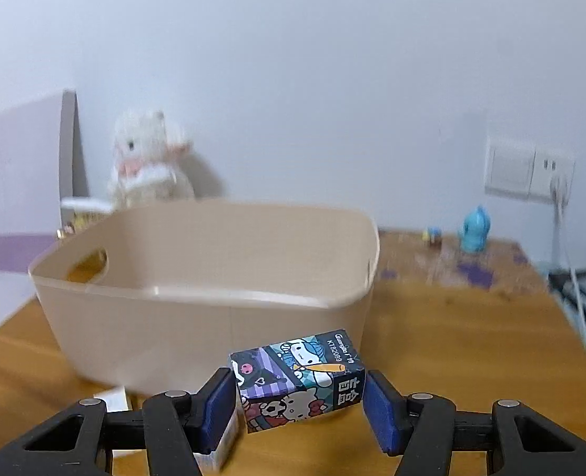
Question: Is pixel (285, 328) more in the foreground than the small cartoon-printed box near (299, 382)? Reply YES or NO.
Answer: NO

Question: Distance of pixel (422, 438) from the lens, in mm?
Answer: It's 71 mm away.

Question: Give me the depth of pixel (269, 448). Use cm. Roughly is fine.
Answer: The depth is 26 cm.

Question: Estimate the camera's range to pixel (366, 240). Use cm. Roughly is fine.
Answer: 38 cm, roughly.

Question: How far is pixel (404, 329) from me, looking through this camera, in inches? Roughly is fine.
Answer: The camera is 16 in from pixel (404, 329).

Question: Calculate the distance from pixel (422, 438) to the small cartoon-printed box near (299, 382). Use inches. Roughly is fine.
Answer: I get 2 in.

